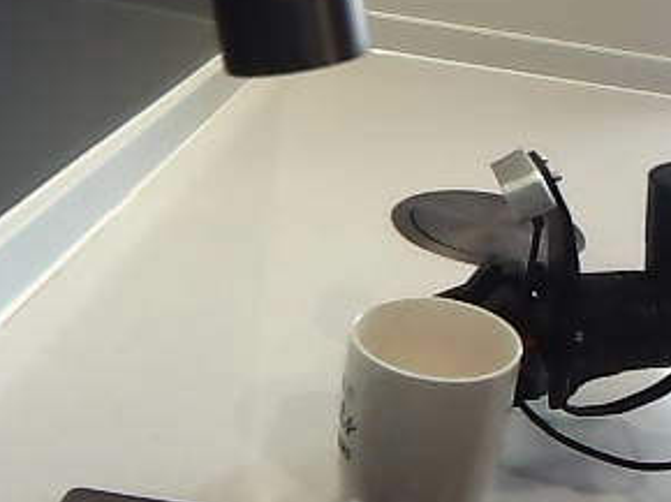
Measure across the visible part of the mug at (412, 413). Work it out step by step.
True size ≈ 7.6 cm
Endpoints: (343, 401), (500, 429)
Size in pixels = sqrt((500 - 343)^2 + (429 - 401)^2) = 159 px
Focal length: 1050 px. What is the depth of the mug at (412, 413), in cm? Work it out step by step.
Depth = focal length * true size / size in pixels = 1050 * 7.6 / 159 = 50.2 cm
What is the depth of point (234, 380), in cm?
62.0
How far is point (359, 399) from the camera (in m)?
0.494
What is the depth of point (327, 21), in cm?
15.6
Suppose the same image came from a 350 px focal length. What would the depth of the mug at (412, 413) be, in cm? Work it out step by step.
Depth = focal length * true size / size in pixels = 350 * 7.6 / 159 = 16.7 cm
